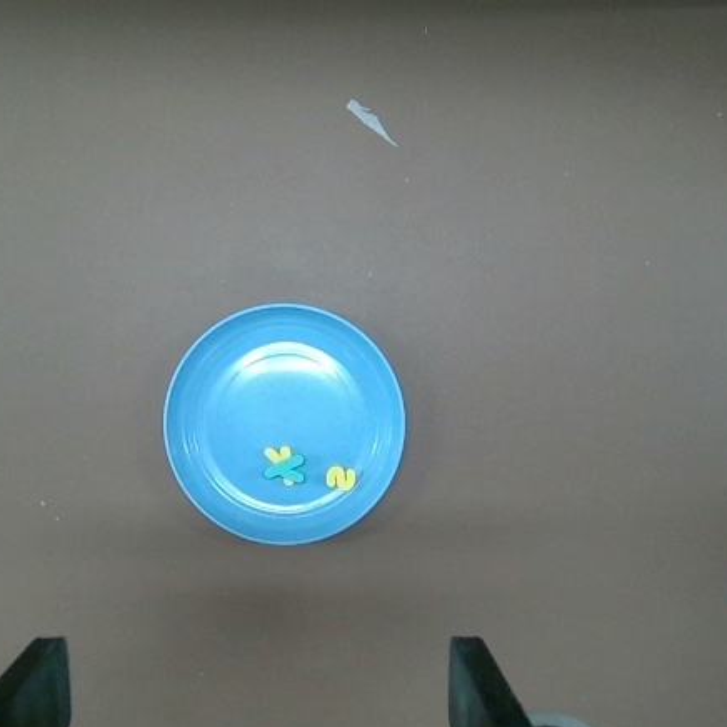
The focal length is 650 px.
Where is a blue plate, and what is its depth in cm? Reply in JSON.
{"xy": [214, 402], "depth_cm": 54.2}
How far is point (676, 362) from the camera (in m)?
0.549
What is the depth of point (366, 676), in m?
0.560
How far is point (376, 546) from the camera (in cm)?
55.5
